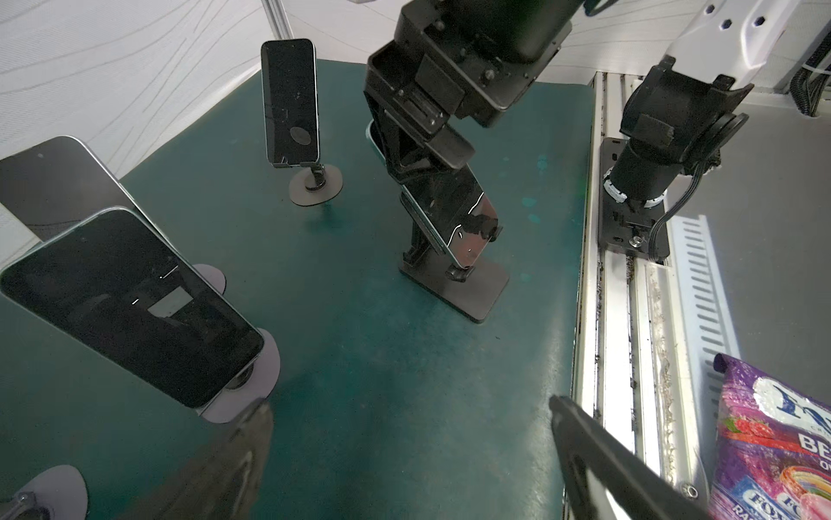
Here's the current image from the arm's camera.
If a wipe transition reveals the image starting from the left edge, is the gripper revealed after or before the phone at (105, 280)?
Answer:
After
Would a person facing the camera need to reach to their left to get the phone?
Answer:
No
